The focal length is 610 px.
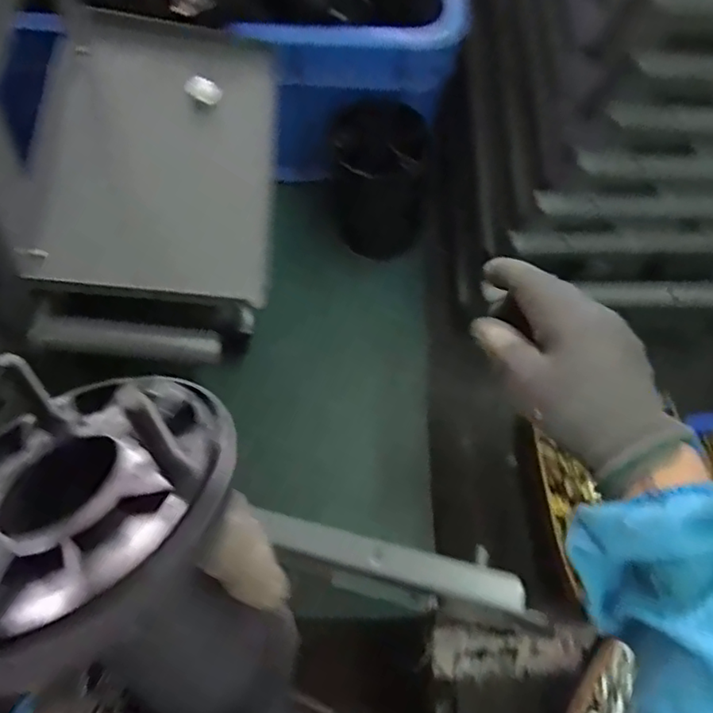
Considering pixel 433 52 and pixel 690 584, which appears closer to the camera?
pixel 690 584

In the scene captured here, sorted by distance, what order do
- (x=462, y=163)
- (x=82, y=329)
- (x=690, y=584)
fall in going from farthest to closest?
(x=462, y=163) > (x=82, y=329) > (x=690, y=584)

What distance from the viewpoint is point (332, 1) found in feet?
1.97

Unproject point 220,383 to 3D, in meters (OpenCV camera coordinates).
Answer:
(-0.132, 0.026, 0.588)

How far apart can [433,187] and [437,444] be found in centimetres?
28.6

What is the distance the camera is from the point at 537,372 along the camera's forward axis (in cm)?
34.9

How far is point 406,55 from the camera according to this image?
55.6cm

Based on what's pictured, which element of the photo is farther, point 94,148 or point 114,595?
point 94,148

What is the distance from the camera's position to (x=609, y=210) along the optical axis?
0.50 metres

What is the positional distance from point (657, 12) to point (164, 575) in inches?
16.99

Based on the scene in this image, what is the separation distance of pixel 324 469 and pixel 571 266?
0.31 meters

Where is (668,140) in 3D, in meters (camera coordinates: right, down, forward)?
(0.237, -0.163, 0.461)

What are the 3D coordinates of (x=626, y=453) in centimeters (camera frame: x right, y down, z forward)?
(14.5, 5.2, 32.6)

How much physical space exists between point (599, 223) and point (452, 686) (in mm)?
406

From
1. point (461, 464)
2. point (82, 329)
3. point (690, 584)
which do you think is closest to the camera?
point (690, 584)

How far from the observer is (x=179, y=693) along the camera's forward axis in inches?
8.48

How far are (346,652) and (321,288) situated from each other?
45.1 cm

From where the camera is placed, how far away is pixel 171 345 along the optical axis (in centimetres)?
40.9

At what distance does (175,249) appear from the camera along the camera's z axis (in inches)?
19.84

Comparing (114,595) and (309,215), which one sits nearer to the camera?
(114,595)

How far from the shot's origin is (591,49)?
441mm

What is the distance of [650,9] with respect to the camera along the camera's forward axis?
1.267 feet

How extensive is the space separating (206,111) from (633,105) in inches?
12.70
